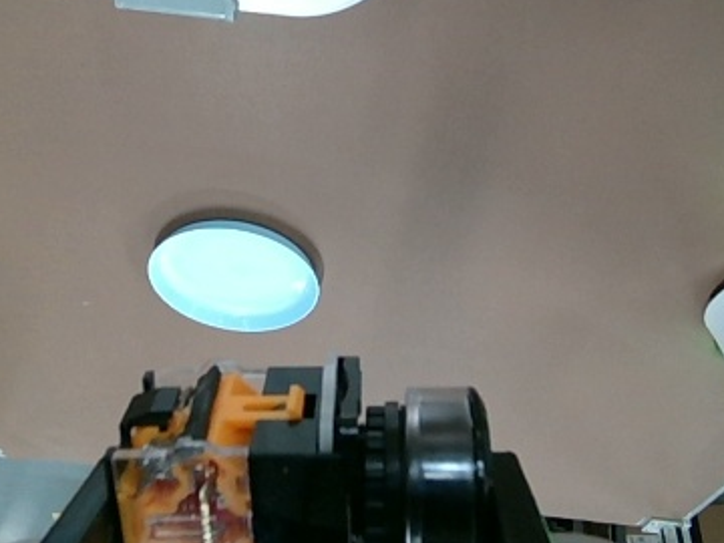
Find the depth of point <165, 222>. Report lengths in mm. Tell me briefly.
The depth is 813 millimeters.
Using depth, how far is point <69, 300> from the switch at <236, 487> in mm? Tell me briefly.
It comes to 873 millimeters.
